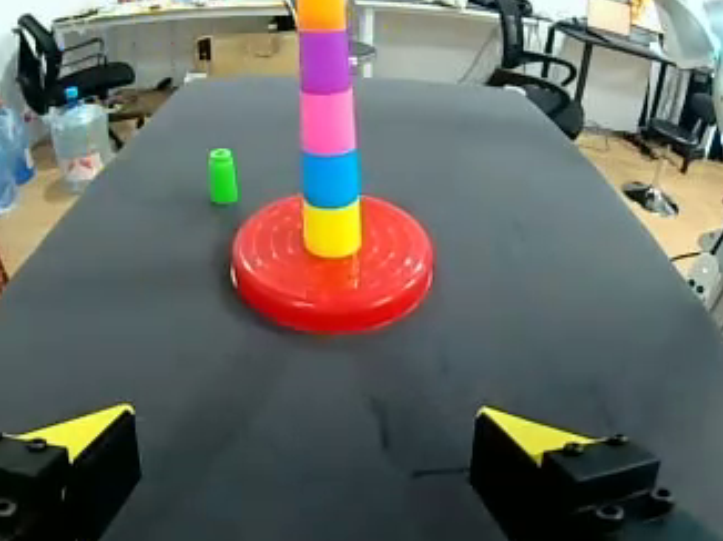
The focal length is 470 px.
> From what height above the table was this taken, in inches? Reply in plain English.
It's 9.5 inches up.
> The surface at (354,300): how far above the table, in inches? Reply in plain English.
Its height is 1.0 inches.
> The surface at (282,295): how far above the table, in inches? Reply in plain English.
It's 0.9 inches up.
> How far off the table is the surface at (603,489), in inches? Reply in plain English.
It's 6.9 inches up.
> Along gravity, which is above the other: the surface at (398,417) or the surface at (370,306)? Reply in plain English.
The surface at (370,306) is higher.
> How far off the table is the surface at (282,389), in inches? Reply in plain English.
It's 0.0 inches up.
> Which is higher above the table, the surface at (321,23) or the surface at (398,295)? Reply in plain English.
It's the surface at (321,23).
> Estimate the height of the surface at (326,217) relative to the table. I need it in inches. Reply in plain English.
Its height is 2.5 inches.
